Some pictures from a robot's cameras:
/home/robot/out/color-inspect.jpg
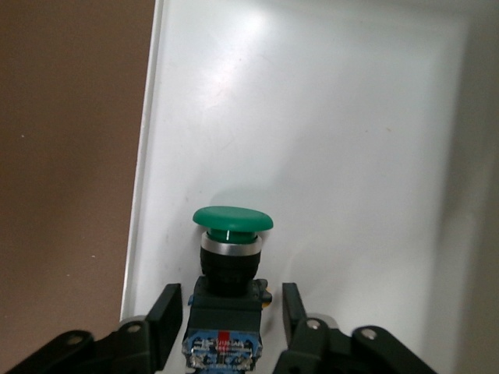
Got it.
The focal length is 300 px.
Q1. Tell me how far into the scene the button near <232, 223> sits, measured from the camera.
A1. Approximately 131 mm.

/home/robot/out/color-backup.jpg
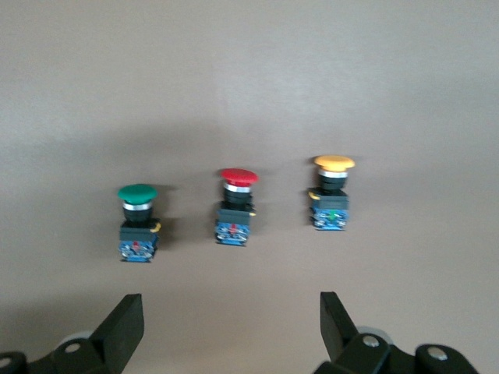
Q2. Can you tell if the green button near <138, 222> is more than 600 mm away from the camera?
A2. nope

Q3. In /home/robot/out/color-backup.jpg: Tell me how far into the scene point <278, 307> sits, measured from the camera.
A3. I'd say 374 mm.

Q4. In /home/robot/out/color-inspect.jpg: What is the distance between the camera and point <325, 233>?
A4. Its depth is about 168 mm.

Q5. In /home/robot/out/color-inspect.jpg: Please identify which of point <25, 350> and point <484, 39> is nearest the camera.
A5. Point <484, 39>.

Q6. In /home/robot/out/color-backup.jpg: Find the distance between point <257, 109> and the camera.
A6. I'd say 314 mm.

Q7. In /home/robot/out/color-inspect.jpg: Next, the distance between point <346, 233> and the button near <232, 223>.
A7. Straight line: 73 mm.

